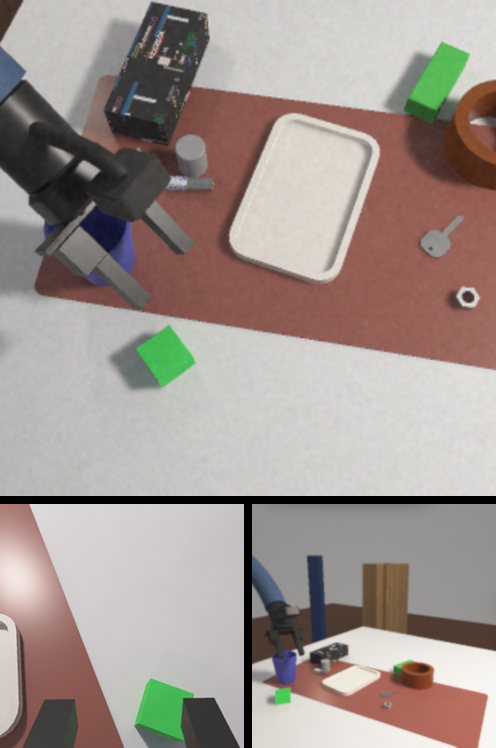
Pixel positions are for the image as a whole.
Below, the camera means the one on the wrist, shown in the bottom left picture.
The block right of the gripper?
yes

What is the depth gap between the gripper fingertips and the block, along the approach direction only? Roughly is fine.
70 millimetres

